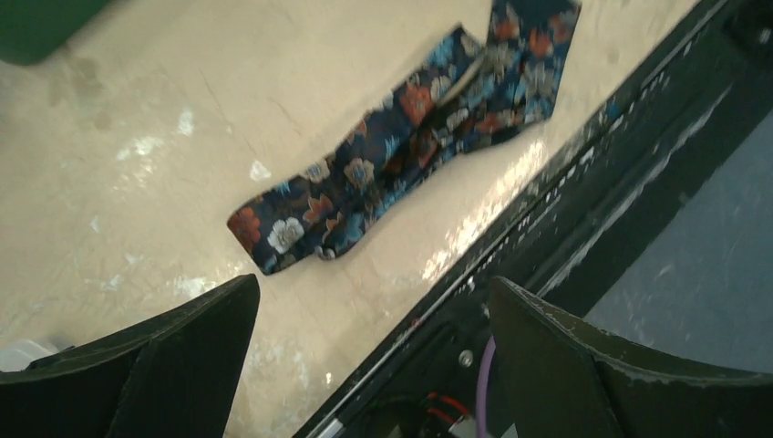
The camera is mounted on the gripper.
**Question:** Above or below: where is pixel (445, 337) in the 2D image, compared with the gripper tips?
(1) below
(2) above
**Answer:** 1

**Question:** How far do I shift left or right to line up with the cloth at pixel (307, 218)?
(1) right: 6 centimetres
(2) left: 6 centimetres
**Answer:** 2

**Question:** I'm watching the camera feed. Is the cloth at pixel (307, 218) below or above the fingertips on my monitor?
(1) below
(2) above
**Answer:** 2

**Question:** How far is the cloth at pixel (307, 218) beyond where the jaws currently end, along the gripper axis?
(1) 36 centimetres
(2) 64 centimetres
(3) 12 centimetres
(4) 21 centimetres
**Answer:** 3

